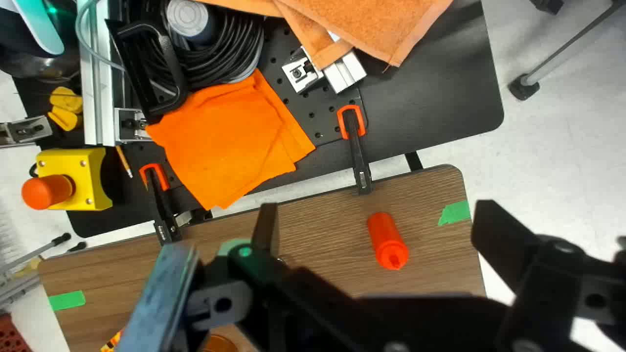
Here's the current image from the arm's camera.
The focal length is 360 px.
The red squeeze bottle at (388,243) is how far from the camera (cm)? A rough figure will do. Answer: 38 cm
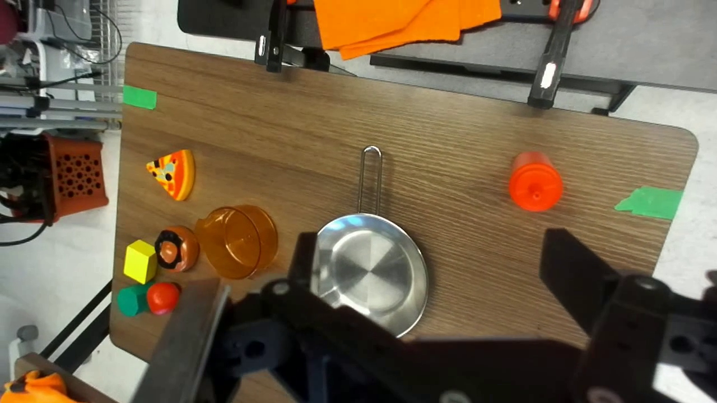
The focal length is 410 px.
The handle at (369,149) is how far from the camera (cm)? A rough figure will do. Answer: 41 cm
